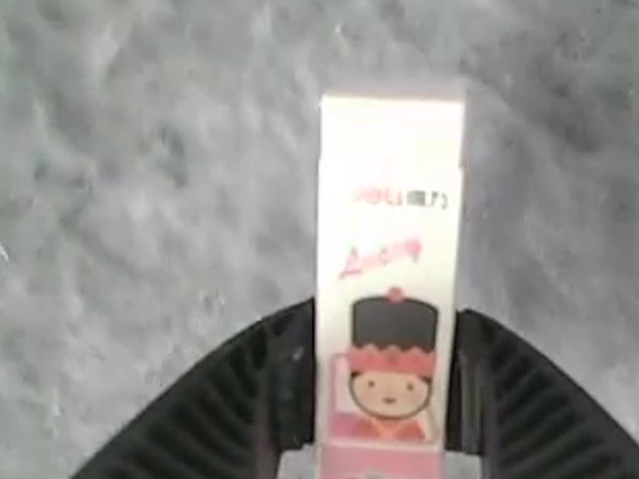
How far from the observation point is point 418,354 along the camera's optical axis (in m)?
0.121

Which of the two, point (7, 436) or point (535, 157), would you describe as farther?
point (7, 436)

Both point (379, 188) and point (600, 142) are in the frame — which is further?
point (600, 142)

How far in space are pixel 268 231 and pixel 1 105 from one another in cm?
5.1

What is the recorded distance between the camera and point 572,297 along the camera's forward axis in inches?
6.63

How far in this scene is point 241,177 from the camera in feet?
0.554

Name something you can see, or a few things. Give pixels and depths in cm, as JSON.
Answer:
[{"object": "cartoon sleeve", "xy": [383, 311], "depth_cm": 11.9}]

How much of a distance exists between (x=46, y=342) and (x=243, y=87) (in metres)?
0.063

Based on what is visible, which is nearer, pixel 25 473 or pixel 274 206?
pixel 274 206

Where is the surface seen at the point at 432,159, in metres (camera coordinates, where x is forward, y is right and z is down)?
(0.110, 0.013, -0.010)

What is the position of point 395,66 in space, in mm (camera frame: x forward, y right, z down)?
(159, 13, -30)

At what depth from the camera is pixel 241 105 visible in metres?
0.165

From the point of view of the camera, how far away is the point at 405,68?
6.24 inches

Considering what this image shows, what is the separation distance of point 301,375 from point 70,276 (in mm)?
73

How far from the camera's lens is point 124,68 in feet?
0.541

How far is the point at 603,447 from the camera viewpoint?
3.98 inches

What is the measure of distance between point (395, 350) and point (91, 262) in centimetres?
7.7

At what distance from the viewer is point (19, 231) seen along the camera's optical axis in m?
0.178
